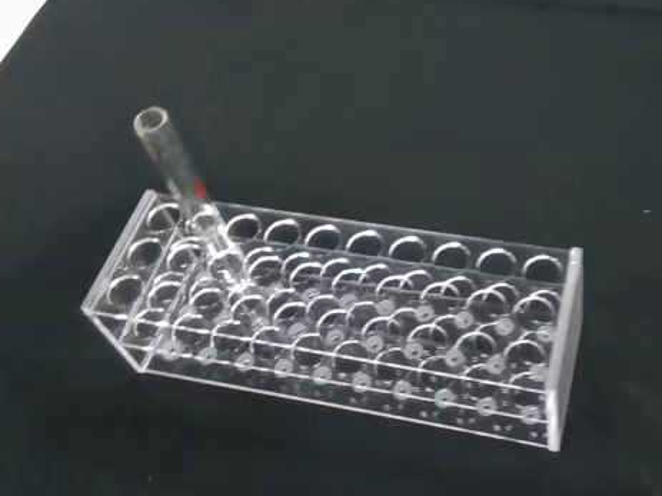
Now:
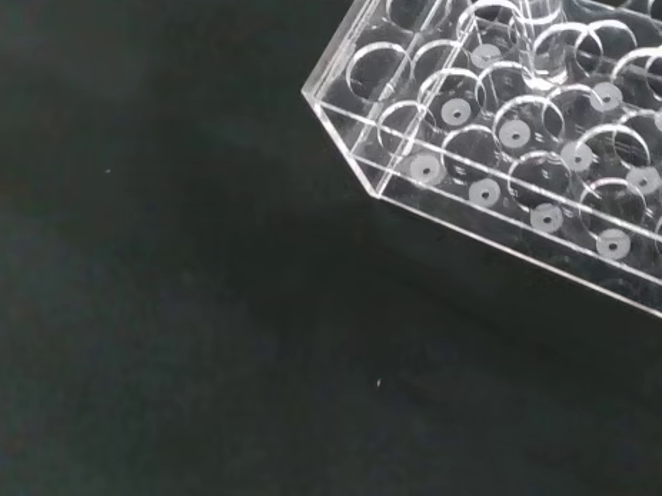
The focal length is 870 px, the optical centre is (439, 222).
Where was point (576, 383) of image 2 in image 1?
[266, 453]
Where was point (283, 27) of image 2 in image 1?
[76, 283]
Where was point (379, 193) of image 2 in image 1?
[144, 368]
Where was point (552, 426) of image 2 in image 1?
[253, 480]
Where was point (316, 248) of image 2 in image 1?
[104, 410]
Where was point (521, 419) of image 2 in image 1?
[235, 480]
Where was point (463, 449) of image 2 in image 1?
out of view
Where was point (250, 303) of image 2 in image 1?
[63, 452]
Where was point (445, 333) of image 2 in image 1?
[188, 442]
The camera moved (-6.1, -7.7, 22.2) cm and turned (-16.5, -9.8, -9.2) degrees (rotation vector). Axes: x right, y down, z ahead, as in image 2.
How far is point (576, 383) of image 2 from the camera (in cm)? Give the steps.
Match in image 1: (266, 453)
Lens distortion: small
With the camera's turn undone = (266, 453) rotated by (16.5, 9.8, 9.2) degrees = (407, 178)
Disparity in y = 178 - 383 = -205 px
Pixels from centre = 178 - 222 = -44 px
Depth = (focal length × move down - pixels from centre × move ahead) / disparity = (870 × (-7.7) - (-44) × 22.2) / (-205) = (-6699 - (-976.8)) / (-205) = -5722.2 / (-205) = 27.9 cm
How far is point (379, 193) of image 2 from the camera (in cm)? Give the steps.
Match in image 1: (144, 368)
Lens distortion: small
With the camera's turn undone = (144, 368) rotated by (16.5, 9.8, 9.2) degrees = (304, 80)
Disparity in y = 80 - 193 = -113 px
Pixels from centre = 80 - 222 = -142 px
Depth = (focal length × move down - pixels from centre × move ahead) / disparity = (870 × (-7.7) - (-142) × 22.2) / (-113) = (-6699 - (-3152.4)) / (-113) = -3546.6 / (-113) = 31.4 cm
